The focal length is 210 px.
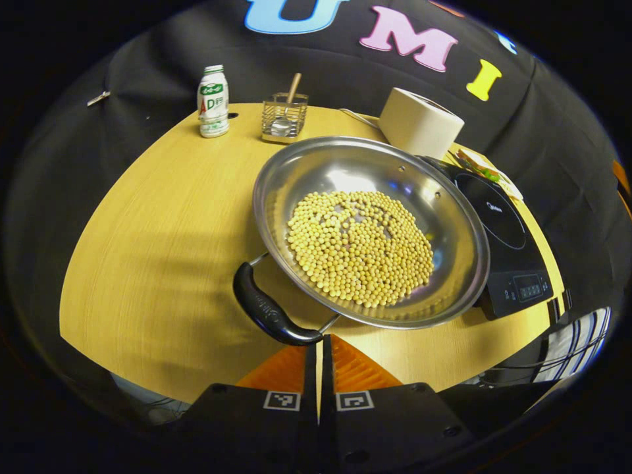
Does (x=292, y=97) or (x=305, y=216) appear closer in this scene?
(x=305, y=216)

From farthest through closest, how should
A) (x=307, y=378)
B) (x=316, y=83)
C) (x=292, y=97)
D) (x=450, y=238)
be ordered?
(x=316, y=83) > (x=292, y=97) > (x=450, y=238) > (x=307, y=378)

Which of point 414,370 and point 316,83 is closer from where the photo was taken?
point 414,370

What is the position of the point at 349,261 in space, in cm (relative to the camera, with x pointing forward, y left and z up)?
(22.9, -3.7, -3.0)

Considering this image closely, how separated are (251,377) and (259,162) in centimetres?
34.0

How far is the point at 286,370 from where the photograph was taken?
0.09 m

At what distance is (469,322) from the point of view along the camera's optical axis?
0.21 m

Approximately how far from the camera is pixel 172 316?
0.536 feet

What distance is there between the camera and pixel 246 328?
175mm

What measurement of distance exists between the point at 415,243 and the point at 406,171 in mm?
129

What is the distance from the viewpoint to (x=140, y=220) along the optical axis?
8.72 inches

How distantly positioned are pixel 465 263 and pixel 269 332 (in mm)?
229

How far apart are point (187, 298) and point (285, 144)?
1.145 feet

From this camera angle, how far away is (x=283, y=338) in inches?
4.31

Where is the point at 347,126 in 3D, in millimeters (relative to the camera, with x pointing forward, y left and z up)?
(497, -84, 344)

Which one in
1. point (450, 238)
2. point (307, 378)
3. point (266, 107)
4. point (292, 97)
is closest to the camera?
point (307, 378)

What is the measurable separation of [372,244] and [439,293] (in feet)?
0.34

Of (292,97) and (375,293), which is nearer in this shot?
(375,293)

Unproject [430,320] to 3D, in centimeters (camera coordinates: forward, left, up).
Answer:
(13.7, -9.1, -7.5)

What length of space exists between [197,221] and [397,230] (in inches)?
10.30

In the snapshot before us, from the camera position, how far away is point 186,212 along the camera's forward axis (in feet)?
0.80

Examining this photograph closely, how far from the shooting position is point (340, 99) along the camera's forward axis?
61.6 centimetres

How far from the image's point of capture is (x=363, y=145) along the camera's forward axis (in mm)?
276
